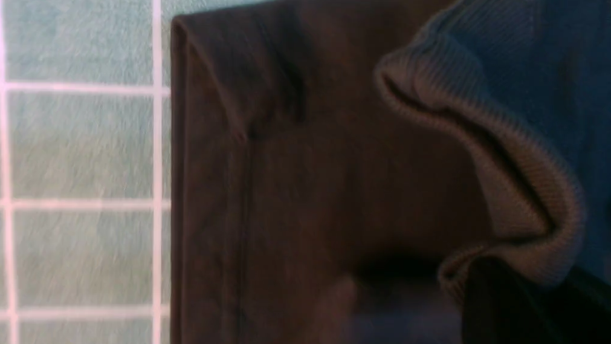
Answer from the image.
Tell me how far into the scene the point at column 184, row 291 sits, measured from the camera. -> Roughly 19.0 cm from the viewpoint.
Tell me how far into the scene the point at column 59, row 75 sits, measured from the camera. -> Roughly 17.6 cm from the viewpoint.
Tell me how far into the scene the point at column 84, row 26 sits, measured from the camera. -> Roughly 17.3 cm from the viewpoint.
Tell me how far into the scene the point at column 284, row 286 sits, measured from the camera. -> Roughly 19.4 cm from the viewpoint.
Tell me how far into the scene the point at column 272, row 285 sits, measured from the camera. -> Roughly 19.3 cm from the viewpoint.
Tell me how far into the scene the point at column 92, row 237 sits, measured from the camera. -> Roughly 18.8 cm from the viewpoint.
